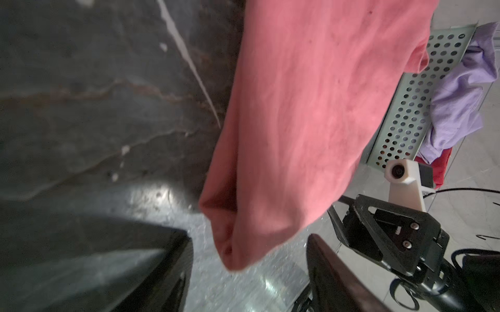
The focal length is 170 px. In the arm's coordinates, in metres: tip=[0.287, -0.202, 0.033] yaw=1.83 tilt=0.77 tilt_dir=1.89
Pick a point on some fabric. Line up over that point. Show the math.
Fabric: at (327, 54)
Where the gripper would land: (219, 221)
Error right in the picture ≈ 0.054 m
Error up in the picture ≈ 0.089 m
Picture right, in the arm's axes = (cos(yaw), sin(yaw)) = (cos(1.83), sin(1.83)) = (-0.256, 0.967)
Picture up, in the arm's axes = (-sin(yaw), cos(yaw)) = (-0.967, -0.256)
Move = error right × picture right + error up × picture up = 0.054 × (-0.256, 0.967) + 0.089 × (-0.967, -0.256) = (-0.100, 0.029) m
Goal = tip + move = (0.287, -0.202) + (-0.100, 0.029) = (0.187, -0.173) m
Distance to move = √((-0.100)² + 0.029²) = 0.104 m
Lined up already (within 0.02 m)? 0.104 ≥ 0.02, so no
